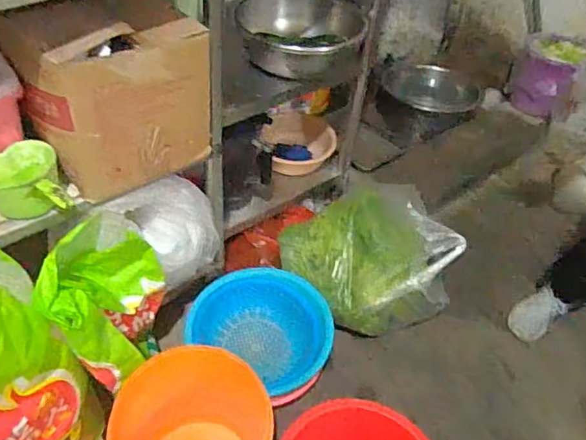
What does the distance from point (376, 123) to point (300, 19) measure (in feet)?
2.156

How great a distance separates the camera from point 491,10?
2.359m

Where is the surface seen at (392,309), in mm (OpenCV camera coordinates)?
(274, 247, 1436)

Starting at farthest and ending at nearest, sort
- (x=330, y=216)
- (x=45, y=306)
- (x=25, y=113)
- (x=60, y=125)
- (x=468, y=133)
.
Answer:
(x=468, y=133) > (x=330, y=216) > (x=25, y=113) > (x=60, y=125) > (x=45, y=306)

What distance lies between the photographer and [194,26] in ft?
3.351

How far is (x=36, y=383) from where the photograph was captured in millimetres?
900

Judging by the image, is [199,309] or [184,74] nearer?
[184,74]

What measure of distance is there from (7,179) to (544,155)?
2104 mm

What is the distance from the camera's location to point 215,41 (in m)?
1.053

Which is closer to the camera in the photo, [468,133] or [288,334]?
[288,334]

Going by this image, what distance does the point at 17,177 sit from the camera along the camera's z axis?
1.059m

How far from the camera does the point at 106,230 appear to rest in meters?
1.027

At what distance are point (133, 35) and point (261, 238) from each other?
850mm

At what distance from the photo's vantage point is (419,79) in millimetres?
2271

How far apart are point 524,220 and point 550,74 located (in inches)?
24.20

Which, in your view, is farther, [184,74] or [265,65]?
[265,65]

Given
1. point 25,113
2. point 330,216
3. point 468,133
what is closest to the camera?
point 25,113

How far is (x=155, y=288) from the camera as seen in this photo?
1183 millimetres

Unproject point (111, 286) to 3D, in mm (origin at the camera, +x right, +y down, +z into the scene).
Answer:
(-378, 139, 1066)

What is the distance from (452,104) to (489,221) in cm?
54.8

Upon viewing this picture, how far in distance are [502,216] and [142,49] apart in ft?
5.130

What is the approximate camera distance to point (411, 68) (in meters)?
2.274

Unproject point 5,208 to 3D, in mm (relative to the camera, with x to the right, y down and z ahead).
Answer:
(-605, -25, 1068)
